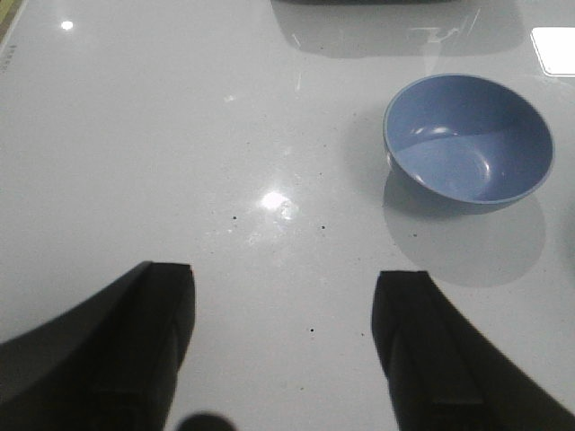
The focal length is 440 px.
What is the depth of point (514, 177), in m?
0.372
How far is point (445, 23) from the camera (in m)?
0.515
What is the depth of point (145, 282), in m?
0.104
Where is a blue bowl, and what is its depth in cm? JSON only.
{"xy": [465, 136], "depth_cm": 41.8}
